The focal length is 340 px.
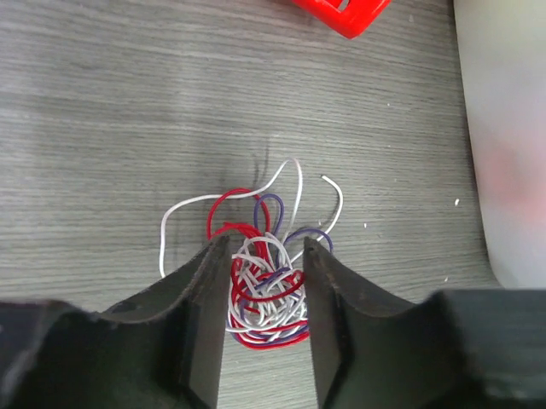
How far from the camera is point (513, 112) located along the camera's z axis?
0.18 m

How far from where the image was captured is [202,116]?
0.17m

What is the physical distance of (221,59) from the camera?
0.551 feet

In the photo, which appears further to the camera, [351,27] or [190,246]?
[190,246]

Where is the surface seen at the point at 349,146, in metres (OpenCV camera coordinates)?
(0.046, -0.037, 0.204)

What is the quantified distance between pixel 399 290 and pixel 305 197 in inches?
4.22

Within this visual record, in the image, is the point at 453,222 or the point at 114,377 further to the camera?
the point at 453,222

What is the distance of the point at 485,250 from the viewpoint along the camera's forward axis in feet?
0.87

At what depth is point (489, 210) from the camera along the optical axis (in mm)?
233

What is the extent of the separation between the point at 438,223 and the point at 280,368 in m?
0.15

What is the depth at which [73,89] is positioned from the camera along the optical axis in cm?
14.9

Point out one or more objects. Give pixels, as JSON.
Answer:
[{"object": "cables", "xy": [264, 294]}]

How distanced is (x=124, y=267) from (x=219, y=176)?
0.224 feet

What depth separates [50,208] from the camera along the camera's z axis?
156 mm

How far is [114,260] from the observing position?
0.560ft

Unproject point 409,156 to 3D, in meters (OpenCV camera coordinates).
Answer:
(0.090, -0.033, 0.221)

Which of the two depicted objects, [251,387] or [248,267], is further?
[251,387]

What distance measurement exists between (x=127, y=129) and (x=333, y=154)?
114mm
